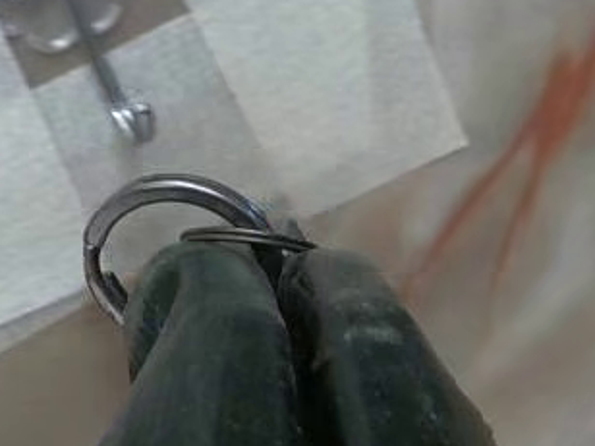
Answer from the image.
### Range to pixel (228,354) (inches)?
Estimated at 2.6 inches.

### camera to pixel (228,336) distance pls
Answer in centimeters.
It's 6.8 centimeters away.

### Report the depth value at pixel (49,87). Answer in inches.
Estimated at 4.0 inches.

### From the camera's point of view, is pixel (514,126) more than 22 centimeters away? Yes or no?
no

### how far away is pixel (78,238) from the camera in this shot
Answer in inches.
Looks like 4.3 inches.

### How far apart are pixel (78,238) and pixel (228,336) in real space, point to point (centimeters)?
It comes to 5.1 centimeters.

